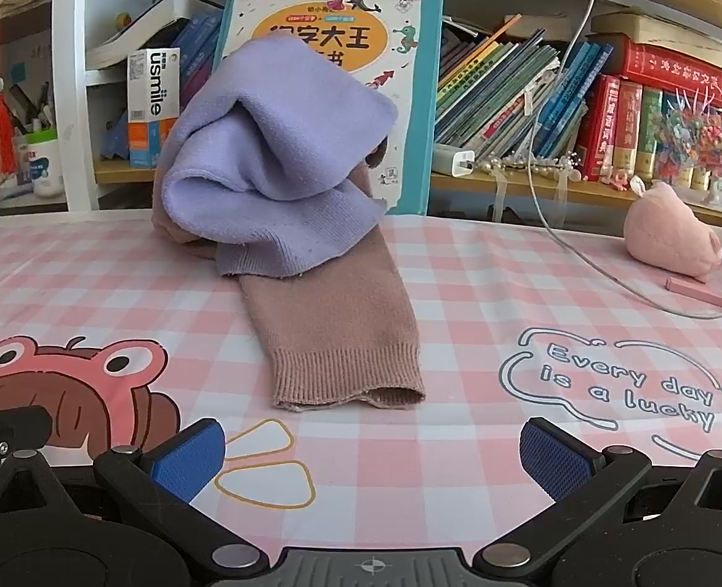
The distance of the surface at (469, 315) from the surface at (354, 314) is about 75 millimeters.
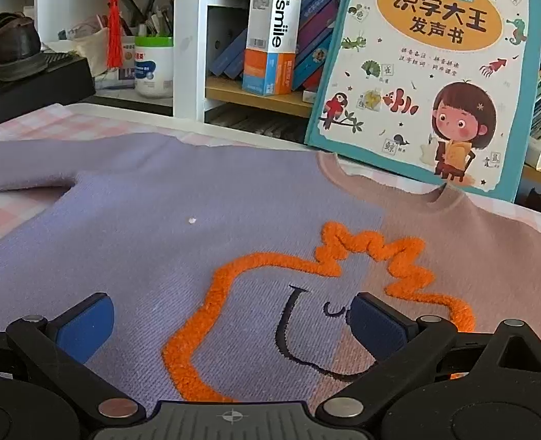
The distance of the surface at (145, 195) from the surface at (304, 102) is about 256 millimeters.
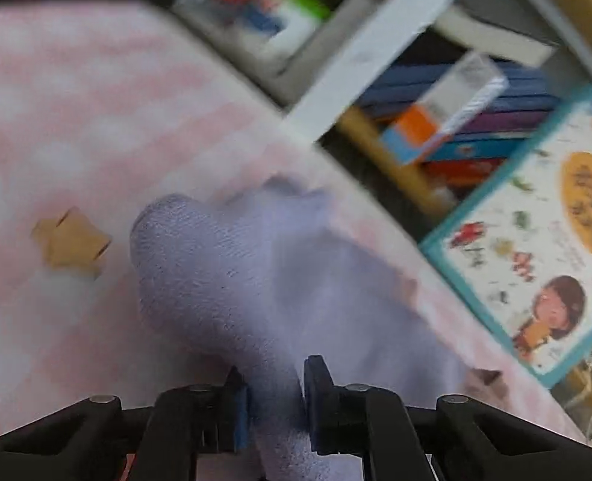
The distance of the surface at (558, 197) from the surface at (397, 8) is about 259 millimeters.
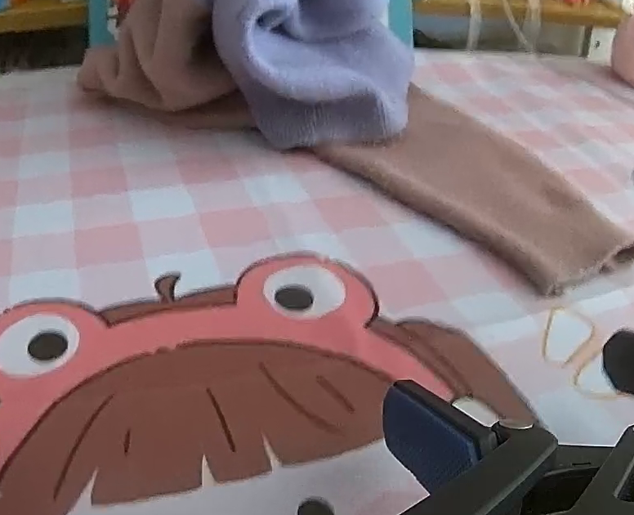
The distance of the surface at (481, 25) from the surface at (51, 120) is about 385 millimeters.
